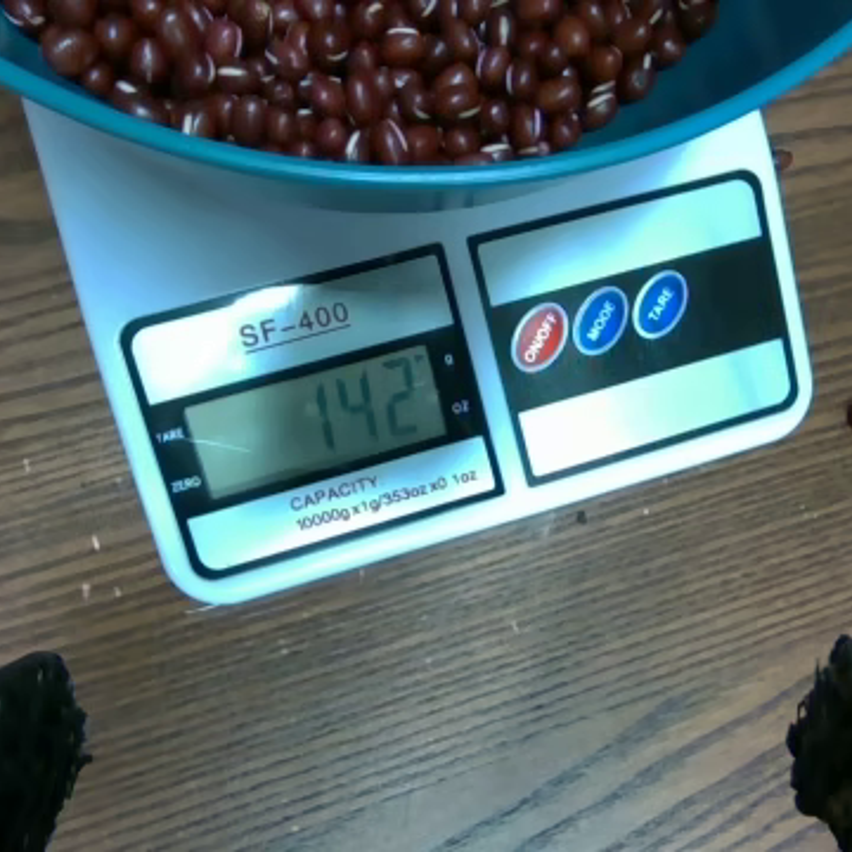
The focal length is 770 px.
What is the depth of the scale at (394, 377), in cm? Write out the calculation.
Physical size ≈ 15.1 cm
Edge pixels: (98, 363), (775, 172)
Size in the image = √((775 - 98)² + (363 - 172)²) = 703 px
Depth = focal length · physical size / size in the image = 770 · 15.1 / 703 = 16.5 cm
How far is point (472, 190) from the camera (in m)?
0.085
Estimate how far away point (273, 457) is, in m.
0.161
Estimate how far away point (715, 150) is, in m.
0.170
